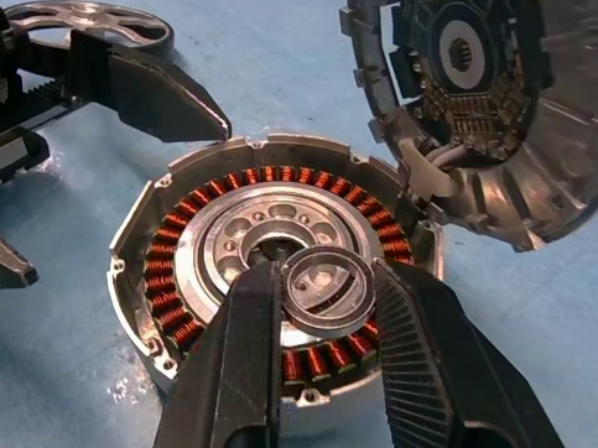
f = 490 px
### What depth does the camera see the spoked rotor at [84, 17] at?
254 millimeters

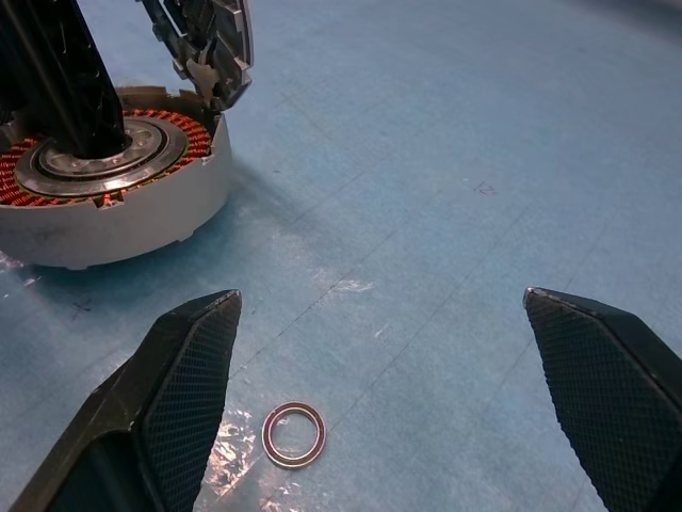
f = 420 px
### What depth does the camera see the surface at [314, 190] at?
215 millimeters

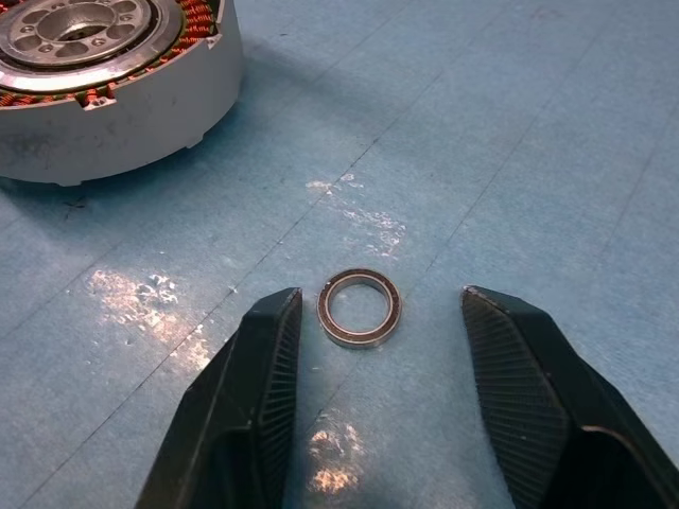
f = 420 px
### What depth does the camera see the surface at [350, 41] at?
173 millimeters

